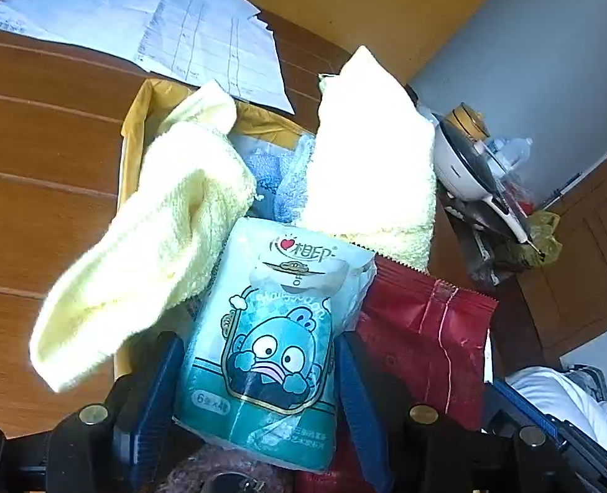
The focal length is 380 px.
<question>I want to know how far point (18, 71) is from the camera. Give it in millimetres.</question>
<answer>approx. 186 mm</answer>
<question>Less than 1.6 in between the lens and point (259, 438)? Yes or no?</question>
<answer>no</answer>
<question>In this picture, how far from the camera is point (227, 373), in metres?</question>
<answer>approx. 0.103 m</answer>
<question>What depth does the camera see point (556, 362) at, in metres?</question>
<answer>approx. 2.158 m</answer>
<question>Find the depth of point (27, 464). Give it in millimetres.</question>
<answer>approx. 57 mm</answer>
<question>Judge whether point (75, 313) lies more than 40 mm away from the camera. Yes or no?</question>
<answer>yes</answer>
